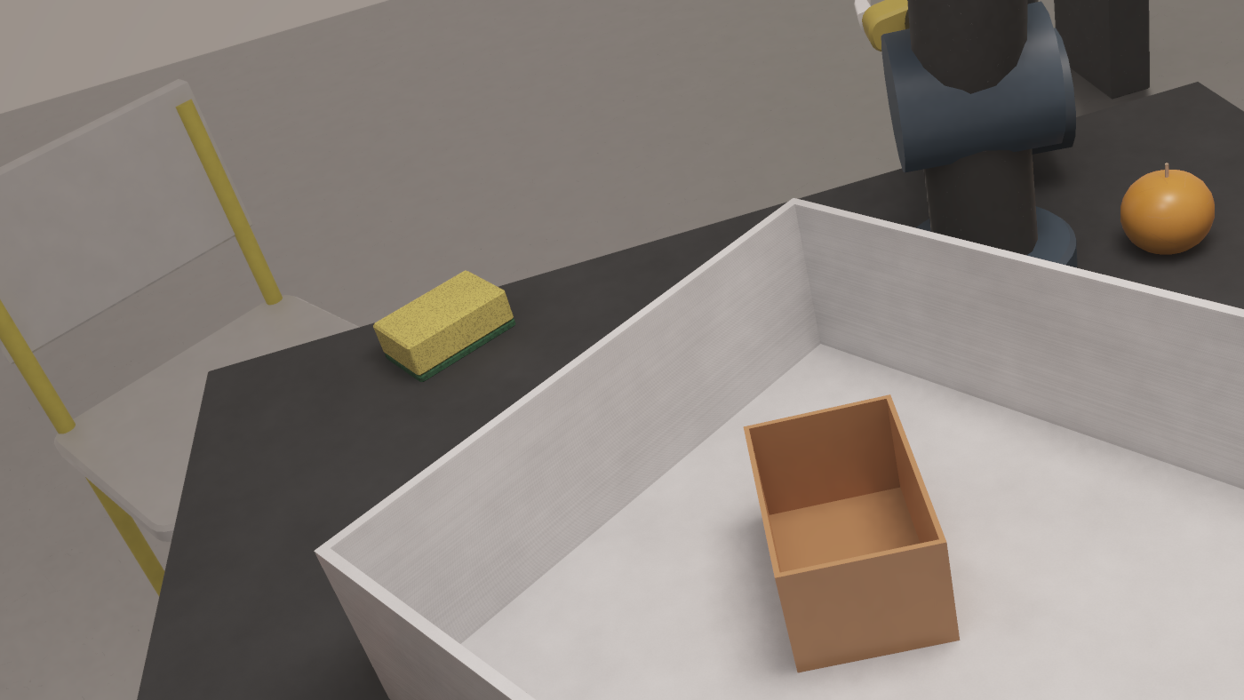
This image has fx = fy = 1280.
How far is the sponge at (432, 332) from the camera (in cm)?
103.3
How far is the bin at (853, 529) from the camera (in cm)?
74.4
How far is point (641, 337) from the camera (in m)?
0.800
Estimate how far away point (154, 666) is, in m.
0.820
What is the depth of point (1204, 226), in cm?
89.2
